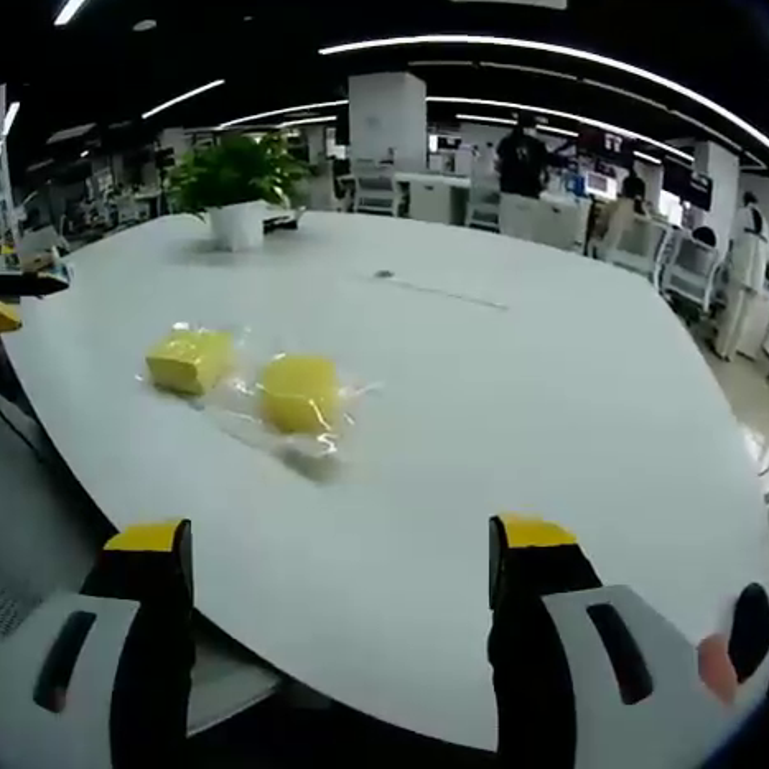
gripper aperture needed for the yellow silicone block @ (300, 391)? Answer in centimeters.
6.9 centimeters
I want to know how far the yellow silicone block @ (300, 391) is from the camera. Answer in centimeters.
30.7 centimeters
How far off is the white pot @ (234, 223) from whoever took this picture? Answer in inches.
31.7 inches
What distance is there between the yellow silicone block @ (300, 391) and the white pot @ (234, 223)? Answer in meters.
0.675 meters
